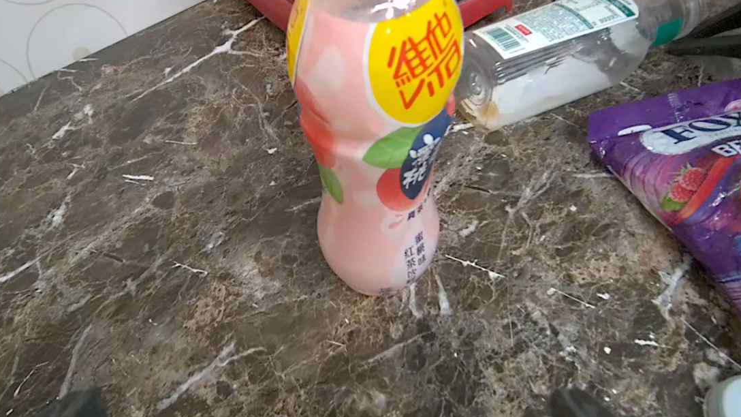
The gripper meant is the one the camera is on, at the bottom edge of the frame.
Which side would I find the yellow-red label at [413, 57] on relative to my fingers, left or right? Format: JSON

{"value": "right"}

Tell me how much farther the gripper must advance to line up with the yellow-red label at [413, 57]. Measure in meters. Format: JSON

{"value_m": 0.086}

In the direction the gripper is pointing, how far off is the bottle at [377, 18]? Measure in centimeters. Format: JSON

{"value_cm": 8.8}

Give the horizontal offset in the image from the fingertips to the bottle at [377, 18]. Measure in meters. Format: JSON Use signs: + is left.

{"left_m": -0.017}

